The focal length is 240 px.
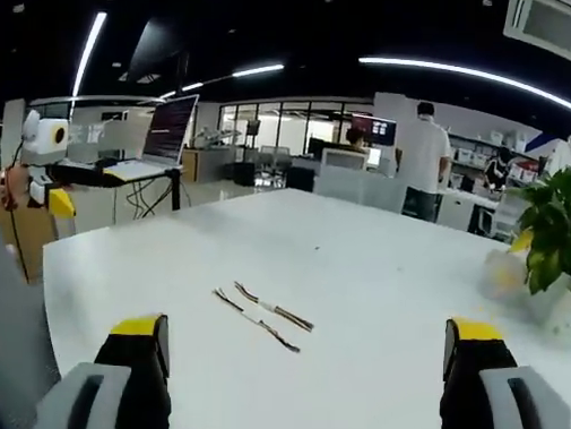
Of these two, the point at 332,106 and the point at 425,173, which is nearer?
the point at 425,173

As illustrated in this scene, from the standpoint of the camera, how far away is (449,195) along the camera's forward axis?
7.417ft

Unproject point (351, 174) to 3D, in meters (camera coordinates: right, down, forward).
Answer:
(0.335, -0.204, 1.184)

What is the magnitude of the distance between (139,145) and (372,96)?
567.9 centimetres

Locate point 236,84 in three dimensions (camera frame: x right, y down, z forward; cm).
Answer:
(-134.9, -346.2, 562.6)

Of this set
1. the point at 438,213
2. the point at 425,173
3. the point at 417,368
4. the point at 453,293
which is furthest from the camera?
the point at 438,213

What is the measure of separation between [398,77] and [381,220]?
16.261 ft

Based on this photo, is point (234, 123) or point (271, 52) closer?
point (271, 52)

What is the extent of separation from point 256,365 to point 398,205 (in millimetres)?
1019

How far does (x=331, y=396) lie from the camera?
0.667 ft

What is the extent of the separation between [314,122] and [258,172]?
186.8 centimetres

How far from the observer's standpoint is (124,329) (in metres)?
0.078

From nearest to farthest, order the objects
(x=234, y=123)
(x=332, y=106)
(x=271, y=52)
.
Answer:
(x=271, y=52) → (x=332, y=106) → (x=234, y=123)

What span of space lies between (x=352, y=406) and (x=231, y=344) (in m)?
0.169

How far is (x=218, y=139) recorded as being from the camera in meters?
5.135

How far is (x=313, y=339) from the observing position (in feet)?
0.974

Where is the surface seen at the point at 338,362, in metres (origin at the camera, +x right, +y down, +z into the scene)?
(0.064, 0.188, 0.254)

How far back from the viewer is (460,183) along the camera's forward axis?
4.054 m

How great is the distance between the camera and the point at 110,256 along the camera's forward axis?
42.3cm

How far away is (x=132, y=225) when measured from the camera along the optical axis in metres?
0.598

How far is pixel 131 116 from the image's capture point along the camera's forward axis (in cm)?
463.4

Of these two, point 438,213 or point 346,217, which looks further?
point 438,213

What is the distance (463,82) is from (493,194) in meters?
2.416
